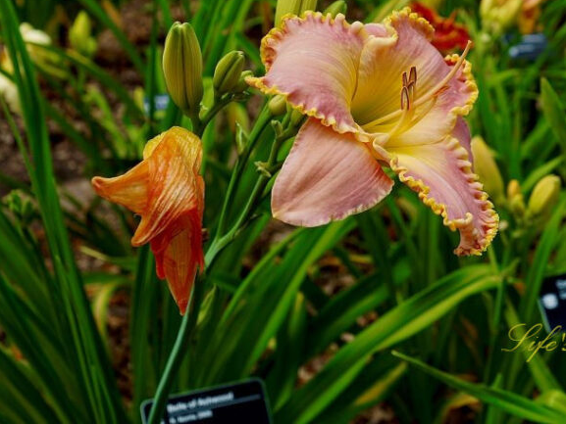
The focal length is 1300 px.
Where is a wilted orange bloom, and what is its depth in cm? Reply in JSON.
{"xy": [165, 208], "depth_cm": 58.6}
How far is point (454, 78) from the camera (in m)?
0.681
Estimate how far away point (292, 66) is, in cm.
61.9
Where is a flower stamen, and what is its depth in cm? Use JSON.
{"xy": [422, 100], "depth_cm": 67.1}
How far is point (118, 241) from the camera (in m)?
1.203
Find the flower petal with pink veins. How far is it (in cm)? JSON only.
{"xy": [327, 178], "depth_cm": 60.7}
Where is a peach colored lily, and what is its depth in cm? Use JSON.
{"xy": [374, 122], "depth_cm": 67.2}
